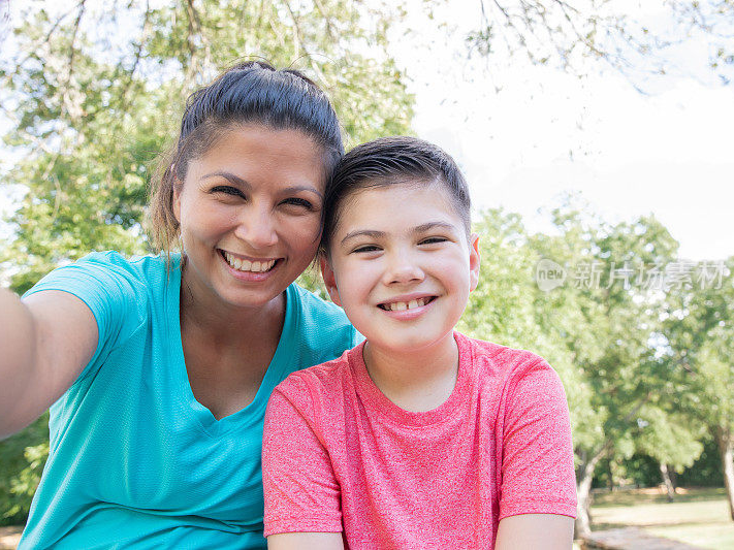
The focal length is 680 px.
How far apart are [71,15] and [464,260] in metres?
5.84

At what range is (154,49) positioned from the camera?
6.38m

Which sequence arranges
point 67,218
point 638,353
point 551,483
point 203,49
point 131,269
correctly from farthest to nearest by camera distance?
point 638,353
point 67,218
point 203,49
point 131,269
point 551,483

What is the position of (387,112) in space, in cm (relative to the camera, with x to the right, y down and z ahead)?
(19, -153, 643)

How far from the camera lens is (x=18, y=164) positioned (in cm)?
679

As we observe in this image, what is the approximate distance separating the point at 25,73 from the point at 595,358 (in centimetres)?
1620

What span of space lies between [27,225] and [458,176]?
771cm

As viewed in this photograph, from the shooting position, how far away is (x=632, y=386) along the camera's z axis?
65.0 ft

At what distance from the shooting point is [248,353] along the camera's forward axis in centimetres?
192

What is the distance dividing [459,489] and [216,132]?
106 centimetres

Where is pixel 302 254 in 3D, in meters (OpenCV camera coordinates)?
(-0.17, -0.05, 1.77)

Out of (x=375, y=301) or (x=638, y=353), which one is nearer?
(x=375, y=301)

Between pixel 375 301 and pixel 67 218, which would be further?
pixel 67 218

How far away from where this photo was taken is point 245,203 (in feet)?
5.49

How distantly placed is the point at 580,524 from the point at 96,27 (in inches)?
720

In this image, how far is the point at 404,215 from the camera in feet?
5.53

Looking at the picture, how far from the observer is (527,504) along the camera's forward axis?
1.45 m

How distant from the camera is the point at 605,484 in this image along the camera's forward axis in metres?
31.2

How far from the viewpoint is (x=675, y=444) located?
2122cm

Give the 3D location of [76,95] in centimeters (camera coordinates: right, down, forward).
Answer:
(-278, -172, 646)

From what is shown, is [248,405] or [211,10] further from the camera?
[211,10]

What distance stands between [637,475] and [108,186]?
1130 inches

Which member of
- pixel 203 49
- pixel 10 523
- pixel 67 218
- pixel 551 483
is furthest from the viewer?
pixel 10 523
